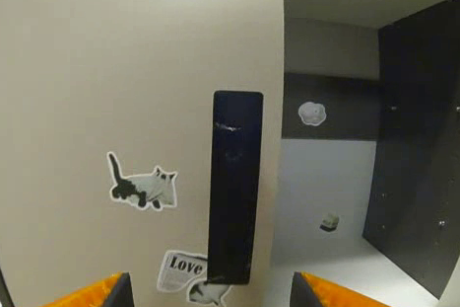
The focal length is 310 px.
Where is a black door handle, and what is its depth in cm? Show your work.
Pixel: (235, 105)
Edge pixels: (209, 186), (257, 188)
Size in the image = √((257 − 209)² + (188 − 186)²) = 48 px
Real size ≈ 2.8 cm
Depth = focal length × real size / size in the image = 310 × 2.8 / 48 = 18.1 cm
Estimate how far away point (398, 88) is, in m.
0.430
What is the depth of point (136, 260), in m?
0.231
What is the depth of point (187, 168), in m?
0.220
